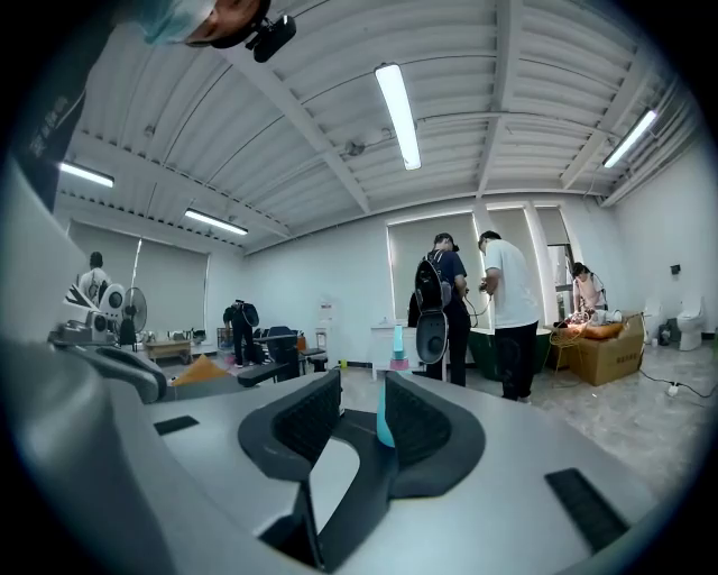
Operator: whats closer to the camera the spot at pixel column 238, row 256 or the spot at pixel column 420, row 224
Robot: The spot at pixel column 420, row 224
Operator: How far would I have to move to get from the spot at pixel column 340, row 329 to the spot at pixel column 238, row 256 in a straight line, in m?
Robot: About 3.70m
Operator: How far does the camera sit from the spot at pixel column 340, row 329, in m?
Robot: About 3.21m
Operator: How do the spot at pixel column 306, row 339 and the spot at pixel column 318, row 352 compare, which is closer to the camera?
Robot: The spot at pixel column 318, row 352
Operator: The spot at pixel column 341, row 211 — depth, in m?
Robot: About 3.23m
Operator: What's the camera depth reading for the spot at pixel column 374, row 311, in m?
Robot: About 3.04m
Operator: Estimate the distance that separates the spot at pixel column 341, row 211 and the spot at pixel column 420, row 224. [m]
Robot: About 1.56m
